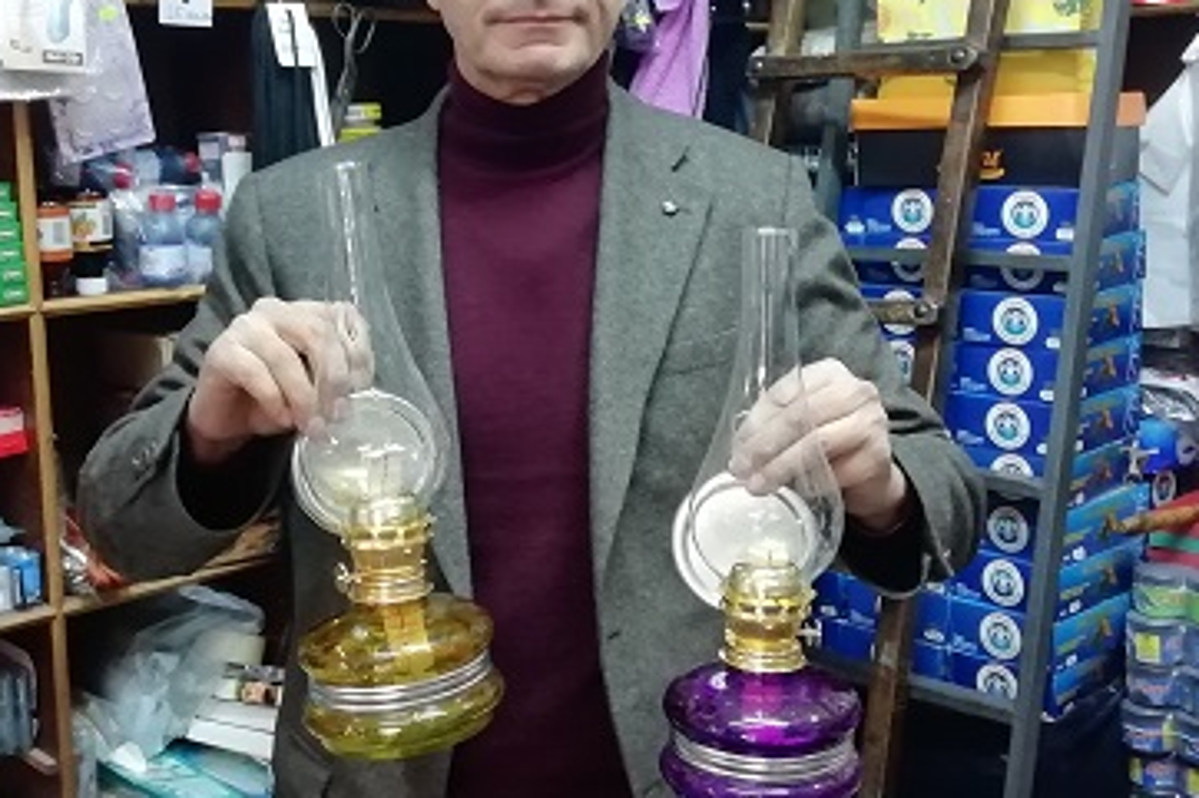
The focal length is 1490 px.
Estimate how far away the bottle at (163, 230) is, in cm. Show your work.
Edges: (159, 186), (164, 286)
True span ≈ 11.8 cm
Span in pixels = sqrt((164 - 159)^2 + (286 - 186)^2) = 100 px
Depth = focal length * true span / span in pixels = 1490 * 11.8 / 100 = 175.8 cm
